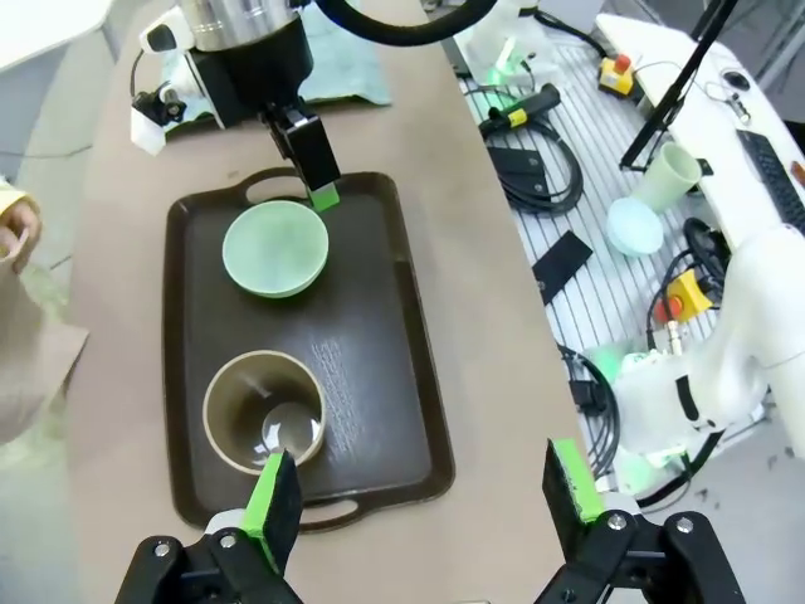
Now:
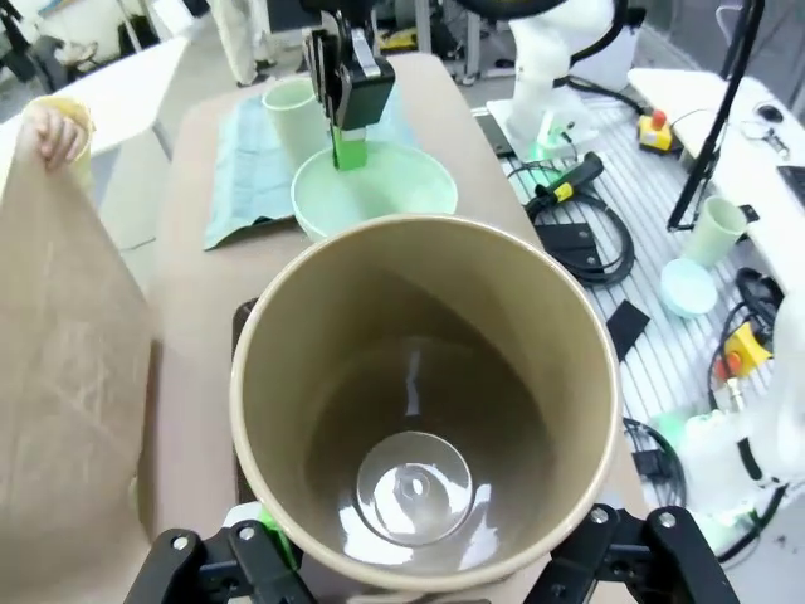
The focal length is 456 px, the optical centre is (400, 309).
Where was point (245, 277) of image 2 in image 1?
[184, 174]
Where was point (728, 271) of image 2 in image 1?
[676, 218]
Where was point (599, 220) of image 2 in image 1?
[550, 150]
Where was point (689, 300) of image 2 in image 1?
[635, 239]
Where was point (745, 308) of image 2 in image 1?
[690, 257]
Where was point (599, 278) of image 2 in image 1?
[544, 206]
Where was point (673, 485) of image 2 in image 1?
[606, 419]
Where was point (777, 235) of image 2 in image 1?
[730, 193]
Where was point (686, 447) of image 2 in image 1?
[621, 382]
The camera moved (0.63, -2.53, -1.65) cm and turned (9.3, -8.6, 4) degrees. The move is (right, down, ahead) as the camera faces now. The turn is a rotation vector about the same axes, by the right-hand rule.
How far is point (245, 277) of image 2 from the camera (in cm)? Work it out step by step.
Same point in image 1: (184, 174)
Lens distortion: too large to triangulate
Depth ≈ 63.2 cm
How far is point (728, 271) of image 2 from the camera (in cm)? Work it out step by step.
Same point in image 1: (676, 218)
Lens distortion: too large to triangulate
Depth ≈ 75.3 cm
